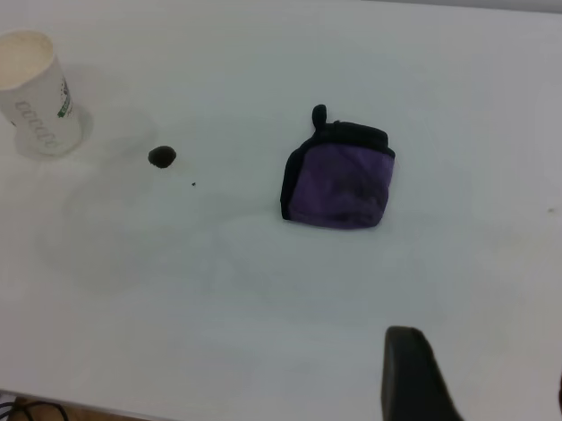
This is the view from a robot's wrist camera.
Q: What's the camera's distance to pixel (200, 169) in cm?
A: About 60.0cm.
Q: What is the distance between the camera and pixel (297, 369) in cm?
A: About 47.3cm.
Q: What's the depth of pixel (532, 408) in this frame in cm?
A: About 44.7cm.
